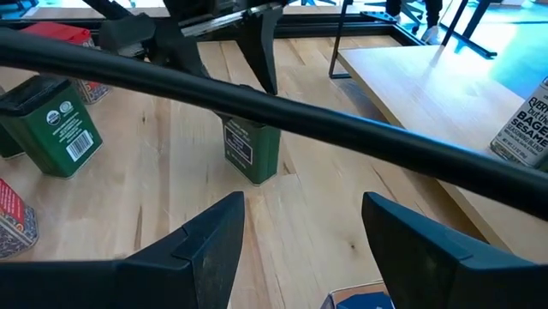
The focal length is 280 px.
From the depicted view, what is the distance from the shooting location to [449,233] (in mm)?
69

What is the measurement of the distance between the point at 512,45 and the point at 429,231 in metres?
3.664

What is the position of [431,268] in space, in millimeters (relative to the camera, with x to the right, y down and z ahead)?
(36, 27, 66)

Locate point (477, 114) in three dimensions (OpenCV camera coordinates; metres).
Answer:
(0.234, -0.049, 0.323)

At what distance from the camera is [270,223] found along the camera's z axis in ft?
0.834

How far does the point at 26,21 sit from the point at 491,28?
12.997ft

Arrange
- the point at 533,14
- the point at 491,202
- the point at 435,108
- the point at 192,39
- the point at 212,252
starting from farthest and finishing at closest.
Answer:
the point at 533,14
the point at 435,108
the point at 491,202
the point at 192,39
the point at 212,252

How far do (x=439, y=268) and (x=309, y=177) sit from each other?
0.769 feet

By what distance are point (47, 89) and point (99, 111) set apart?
4.65 inches

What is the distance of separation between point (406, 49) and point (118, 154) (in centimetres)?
43.7

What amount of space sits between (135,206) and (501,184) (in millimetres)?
275

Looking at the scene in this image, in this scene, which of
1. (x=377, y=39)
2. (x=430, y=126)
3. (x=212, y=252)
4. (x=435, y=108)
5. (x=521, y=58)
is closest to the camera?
(x=212, y=252)

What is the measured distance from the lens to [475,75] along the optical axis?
392 millimetres

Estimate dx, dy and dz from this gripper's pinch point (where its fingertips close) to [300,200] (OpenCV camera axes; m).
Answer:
(0.011, 0.025, 0.166)

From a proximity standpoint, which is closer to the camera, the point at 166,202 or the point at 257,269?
the point at 257,269

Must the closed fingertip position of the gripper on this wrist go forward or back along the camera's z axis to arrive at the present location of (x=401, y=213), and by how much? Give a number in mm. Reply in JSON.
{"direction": "back", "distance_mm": 26}

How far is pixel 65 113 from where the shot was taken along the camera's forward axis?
0.253m

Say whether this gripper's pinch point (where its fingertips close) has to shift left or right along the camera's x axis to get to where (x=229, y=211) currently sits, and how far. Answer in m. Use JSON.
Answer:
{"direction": "left", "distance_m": 0.026}

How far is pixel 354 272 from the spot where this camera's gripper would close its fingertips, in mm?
151

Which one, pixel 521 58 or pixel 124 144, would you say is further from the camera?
pixel 521 58

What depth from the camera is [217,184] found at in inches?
11.10

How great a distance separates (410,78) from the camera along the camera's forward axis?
0.374m

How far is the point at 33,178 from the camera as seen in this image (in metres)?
0.270

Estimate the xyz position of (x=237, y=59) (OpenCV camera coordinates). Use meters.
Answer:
(-0.071, -0.165, 0.473)

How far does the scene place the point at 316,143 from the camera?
0.335 meters

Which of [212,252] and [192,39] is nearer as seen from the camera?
[212,252]

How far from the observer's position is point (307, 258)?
23.3 centimetres
